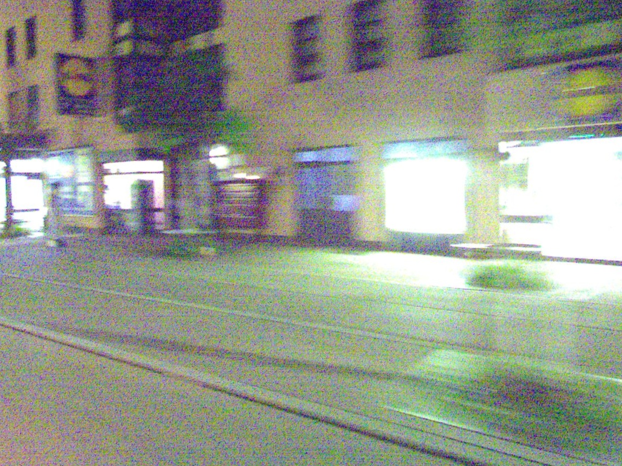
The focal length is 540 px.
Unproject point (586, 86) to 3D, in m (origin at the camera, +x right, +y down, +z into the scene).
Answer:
(4.67, -2.46, 9.80)

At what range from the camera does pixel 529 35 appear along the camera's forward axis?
395 centimetres

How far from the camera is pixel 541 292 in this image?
24.2 feet

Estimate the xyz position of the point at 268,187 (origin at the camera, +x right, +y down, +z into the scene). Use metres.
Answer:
(-1.21, -1.25, 15.16)

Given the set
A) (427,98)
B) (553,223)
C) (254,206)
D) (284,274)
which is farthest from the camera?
(254,206)

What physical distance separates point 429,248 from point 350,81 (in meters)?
4.31

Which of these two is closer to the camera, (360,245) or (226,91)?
(360,245)

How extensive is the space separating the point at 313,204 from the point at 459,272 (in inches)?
229

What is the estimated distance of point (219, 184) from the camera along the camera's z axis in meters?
15.7

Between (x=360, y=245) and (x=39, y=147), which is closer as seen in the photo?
(x=360, y=245)

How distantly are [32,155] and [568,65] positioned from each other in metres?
16.2

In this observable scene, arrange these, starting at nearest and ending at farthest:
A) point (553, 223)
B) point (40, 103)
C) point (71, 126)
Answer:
point (553, 223) < point (71, 126) < point (40, 103)

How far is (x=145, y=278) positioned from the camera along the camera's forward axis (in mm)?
9228

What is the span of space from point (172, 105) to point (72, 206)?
30.8ft

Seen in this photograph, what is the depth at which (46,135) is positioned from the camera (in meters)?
20.3

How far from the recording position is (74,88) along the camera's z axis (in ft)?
55.7

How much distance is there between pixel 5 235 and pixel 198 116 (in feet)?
34.9

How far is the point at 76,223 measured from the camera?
1939cm

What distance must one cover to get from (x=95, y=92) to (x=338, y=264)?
39.4 ft

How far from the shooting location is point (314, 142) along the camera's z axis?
46.1ft

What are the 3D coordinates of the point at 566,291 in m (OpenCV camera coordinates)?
(3.31, 0.72, 7.62)

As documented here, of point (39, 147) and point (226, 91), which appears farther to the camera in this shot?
point (39, 147)

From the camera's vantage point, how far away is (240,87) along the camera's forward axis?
15.5 metres
